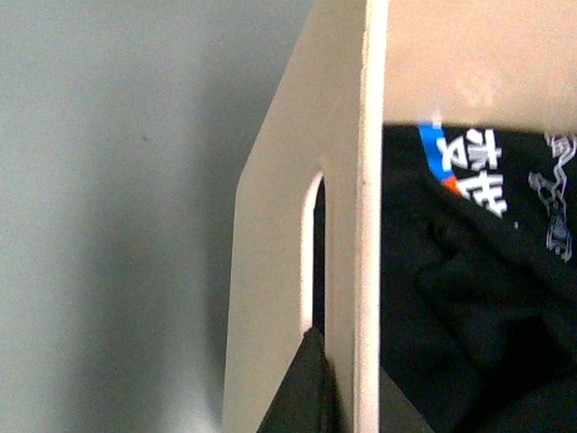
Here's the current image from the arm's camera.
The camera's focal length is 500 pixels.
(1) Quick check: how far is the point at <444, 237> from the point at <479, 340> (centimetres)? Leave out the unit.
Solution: 6.1
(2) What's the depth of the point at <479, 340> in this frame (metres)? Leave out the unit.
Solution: 0.259
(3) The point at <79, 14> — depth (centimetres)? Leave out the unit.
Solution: 41.5
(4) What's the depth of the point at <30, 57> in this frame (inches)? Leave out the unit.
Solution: 15.5
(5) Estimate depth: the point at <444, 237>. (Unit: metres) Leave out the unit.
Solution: 0.288
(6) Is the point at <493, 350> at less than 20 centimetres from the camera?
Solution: No
